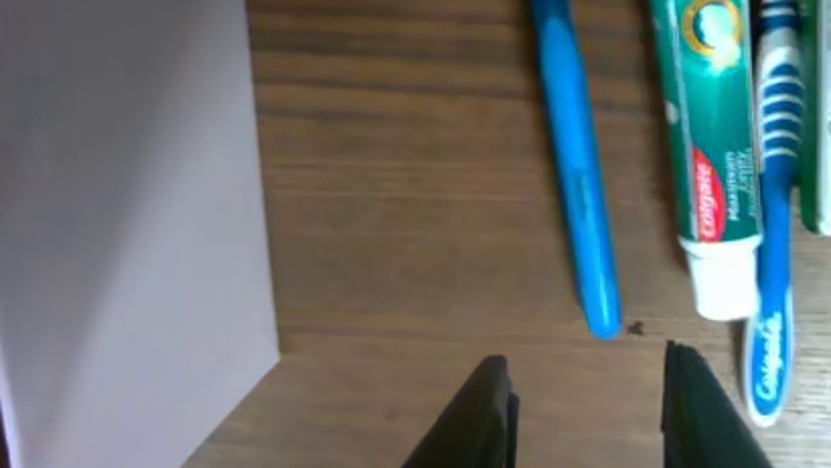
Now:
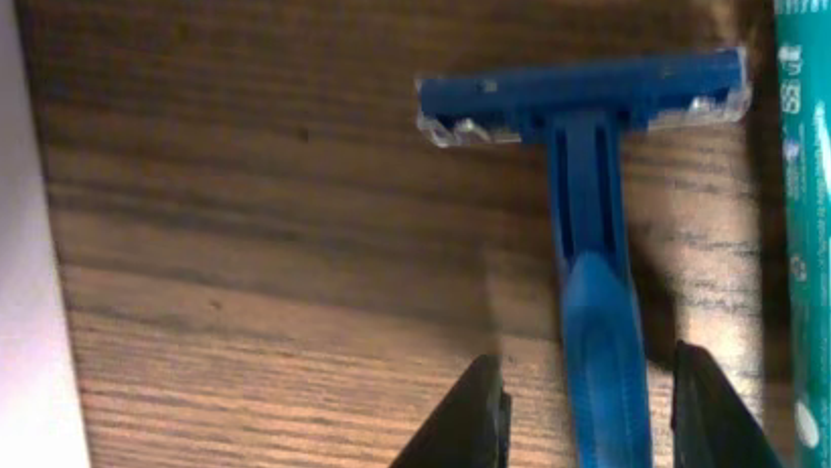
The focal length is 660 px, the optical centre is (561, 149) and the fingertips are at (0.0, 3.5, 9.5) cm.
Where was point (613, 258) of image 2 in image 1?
[566, 21]
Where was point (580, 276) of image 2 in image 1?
[550, 28]
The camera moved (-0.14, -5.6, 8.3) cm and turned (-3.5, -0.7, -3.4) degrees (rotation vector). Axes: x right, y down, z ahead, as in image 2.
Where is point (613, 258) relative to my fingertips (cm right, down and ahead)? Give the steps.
Match in image 1: (566, 21)
Lens distortion: small
Corrected for the turn = (566, 21) rotated by (3.5, 0.7, 3.4) degrees = (583, -21)
Parallax in y = -21 - 258 = -279 px
Pixels from centre = -21 - 149 = -170 px
Depth = (focal length * move down - pixels from centre * move ahead) / parallax = (660 * (-5.6) - (-170) * 8.3) / (-279) = (-3696 - (-1411)) / (-279) = -2285 / (-279) = 8.2 cm
Right of the camera = (x - centre x) * depth / focal length = (613 - 561) * 8.2 / 660 = 0.6 cm
Down from the camera = (y - centre y) * depth / focal length = (258 - 149) * 8.2 / 660 = 1.4 cm
From the fingertips = (right, down, depth) - fingertips = (0.6, 1.4, 8.2) - (0.0, 3.5, 9.5) = (0.6, -2.1, -1.3) cm
Is that point where the fingertips would close? no
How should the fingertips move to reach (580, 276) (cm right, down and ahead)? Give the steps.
Match in image 1: (550, 28)
Lens distortion: small
Corrected for the turn = (550, 28) rotated by (3.5, 0.7, 3.4) degrees = (566, -14)
Parallax in y = -14 - 276 = -290 px
Pixels from centre = -14 - 149 = -163 px
Depth = (focal length * move down - pixels from centre * move ahead) / parallax = (660 * (-5.6) - (-163) * 8.3) / (-290) = (-3696 - (-1352.9)) / (-290) = -2343.1 / (-290) = 8.1 cm
Right of the camera = (x - centre x) * depth / focal length = (580 - 561) * 8.1 / 660 = 0.2 cm
Down from the camera = (y - centre y) * depth / focal length = (276 - 149) * 8.1 / 660 = 1.6 cm
From the fingertips = (right, down, depth) - fingertips = (0.2, 1.6, 8.1) - (0.0, 3.5, 9.5) = (0.2, -1.9, -1.4) cm
Is that point where the fingertips would close? no
